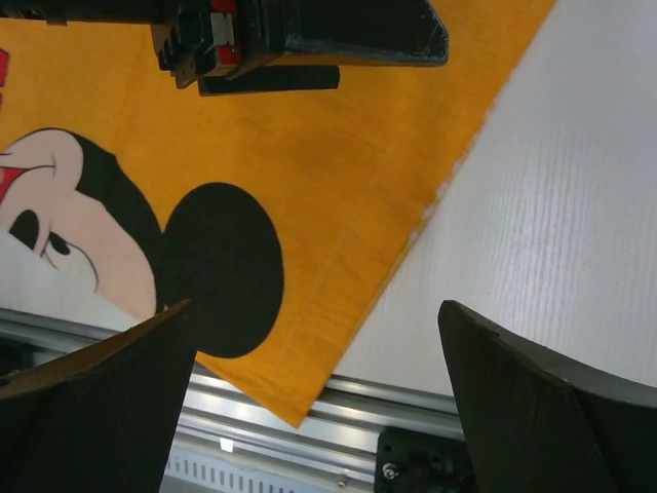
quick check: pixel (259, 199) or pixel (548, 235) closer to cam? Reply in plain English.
pixel (548, 235)
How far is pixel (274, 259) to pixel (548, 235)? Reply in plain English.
They're about 21.7cm apart.
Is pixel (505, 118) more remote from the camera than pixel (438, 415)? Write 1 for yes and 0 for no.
0
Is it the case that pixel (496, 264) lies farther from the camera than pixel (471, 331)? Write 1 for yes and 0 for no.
1
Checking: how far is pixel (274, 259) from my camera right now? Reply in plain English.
Roughly 35.4cm from the viewpoint.
